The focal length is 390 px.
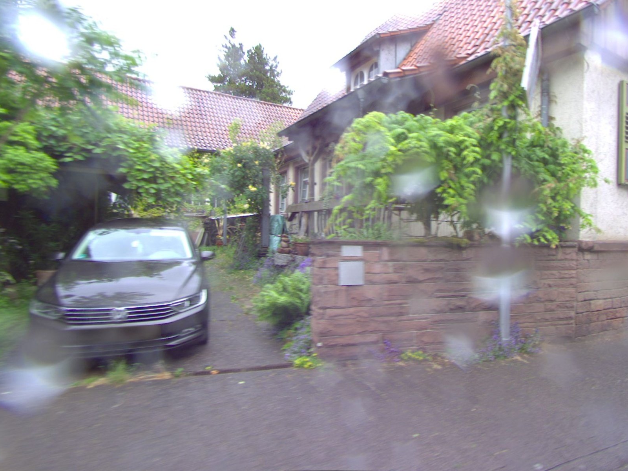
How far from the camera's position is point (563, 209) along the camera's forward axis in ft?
15.8

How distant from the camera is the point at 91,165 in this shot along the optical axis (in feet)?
29.0

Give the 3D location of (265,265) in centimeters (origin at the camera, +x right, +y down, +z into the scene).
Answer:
(-113, 69, 911)

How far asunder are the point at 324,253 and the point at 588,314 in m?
4.07

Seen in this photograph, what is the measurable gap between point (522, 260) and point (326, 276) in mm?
2676

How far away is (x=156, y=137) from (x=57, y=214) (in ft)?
7.45

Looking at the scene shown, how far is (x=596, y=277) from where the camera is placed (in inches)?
213

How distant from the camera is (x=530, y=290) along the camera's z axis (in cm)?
493

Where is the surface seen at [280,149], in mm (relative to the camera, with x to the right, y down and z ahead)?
(-1099, -2771, 13059)

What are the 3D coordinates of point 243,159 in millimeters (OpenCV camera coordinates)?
(-1993, -2049, 11063)

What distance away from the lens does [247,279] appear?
30.0 ft

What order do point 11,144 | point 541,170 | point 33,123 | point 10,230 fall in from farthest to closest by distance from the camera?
point 10,230
point 33,123
point 11,144
point 541,170

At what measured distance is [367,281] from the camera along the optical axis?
171 inches

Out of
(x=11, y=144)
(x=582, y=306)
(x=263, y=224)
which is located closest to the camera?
(x=582, y=306)

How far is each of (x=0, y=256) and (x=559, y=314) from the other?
29.2ft

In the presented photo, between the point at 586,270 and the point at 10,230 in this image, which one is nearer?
the point at 586,270

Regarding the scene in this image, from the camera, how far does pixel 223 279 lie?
920 centimetres

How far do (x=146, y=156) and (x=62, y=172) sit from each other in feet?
8.10

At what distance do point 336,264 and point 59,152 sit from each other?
18.4 ft

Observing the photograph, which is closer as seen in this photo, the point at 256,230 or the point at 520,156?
the point at 520,156

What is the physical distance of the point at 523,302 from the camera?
492 centimetres

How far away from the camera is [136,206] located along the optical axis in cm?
1628
